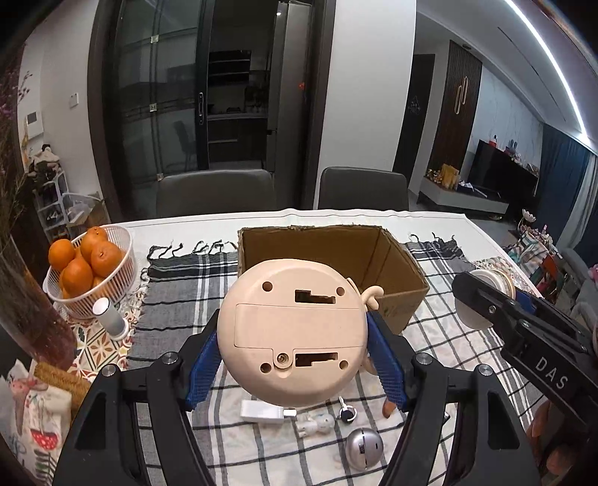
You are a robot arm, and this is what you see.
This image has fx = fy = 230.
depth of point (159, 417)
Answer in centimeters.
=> Depth: 4.7 centimeters.
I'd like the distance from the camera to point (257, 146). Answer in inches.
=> Around 120.5 inches.
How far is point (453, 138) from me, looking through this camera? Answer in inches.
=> Close to 84.5 inches.
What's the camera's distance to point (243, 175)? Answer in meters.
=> It's about 0.644 meters away.
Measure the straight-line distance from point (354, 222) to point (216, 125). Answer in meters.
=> The distance is about 3.013 meters.
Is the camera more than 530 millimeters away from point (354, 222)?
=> Yes.
